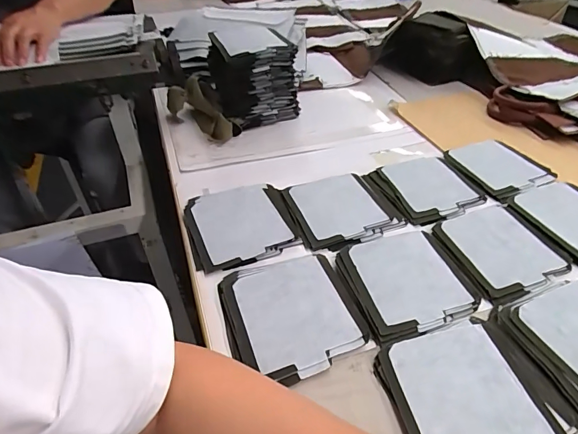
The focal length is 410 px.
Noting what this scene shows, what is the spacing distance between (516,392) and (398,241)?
221 millimetres

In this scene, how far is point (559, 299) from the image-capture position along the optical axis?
0.434m

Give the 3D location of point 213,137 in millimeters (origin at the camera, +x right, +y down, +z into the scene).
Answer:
(-136, -146, 763)

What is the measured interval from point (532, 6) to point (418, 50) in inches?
41.48

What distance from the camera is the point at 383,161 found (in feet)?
2.271

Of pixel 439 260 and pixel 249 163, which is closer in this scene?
pixel 439 260

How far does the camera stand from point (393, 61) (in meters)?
1.011

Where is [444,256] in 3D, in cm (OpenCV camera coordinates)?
(19.6, 5.0, 50.1)

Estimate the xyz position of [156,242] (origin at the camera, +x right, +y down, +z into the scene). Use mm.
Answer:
(-255, 50, 820)

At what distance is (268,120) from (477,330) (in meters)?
0.539

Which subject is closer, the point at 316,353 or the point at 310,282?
the point at 316,353

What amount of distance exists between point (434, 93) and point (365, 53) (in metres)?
0.313

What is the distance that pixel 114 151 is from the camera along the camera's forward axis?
0.985 metres

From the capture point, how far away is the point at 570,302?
43.1 cm

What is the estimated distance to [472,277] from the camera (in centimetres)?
47.3

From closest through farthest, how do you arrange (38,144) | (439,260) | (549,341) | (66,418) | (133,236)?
(66,418) → (549,341) → (439,260) → (133,236) → (38,144)

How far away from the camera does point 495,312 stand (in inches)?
17.13

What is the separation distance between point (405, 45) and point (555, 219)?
59.6 cm

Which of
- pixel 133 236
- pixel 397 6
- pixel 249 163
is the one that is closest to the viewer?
pixel 249 163

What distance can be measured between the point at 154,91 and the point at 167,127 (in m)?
0.068

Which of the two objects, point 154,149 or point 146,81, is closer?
point 146,81

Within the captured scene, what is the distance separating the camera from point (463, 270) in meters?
0.484

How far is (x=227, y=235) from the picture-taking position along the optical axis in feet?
1.757
